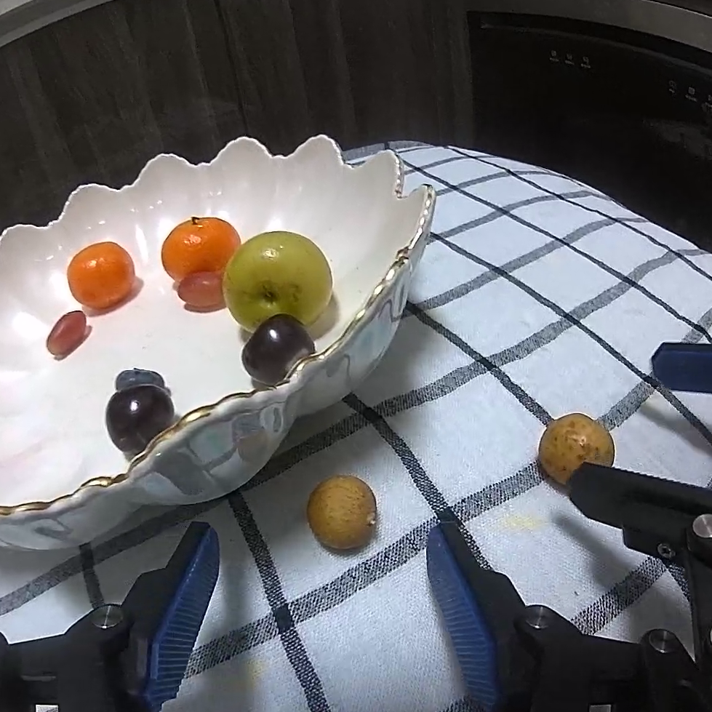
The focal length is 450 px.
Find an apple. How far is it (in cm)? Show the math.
Pixel: (276, 279)
Opposite edges: (223, 286), (332, 274)
Size in pixels = sqrt((332 - 223)**2 + (286 - 274)**2) = 110 px
Actual size ~ 4.6 cm
Depth = focal length * actual size / size in pixels = 450 * 4.6 / 110 = 18.8 cm
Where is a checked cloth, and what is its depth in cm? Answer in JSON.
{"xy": [546, 272], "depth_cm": 22.2}
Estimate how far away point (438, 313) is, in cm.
21.1
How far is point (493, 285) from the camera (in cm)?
22.1
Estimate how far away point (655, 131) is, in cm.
36.0
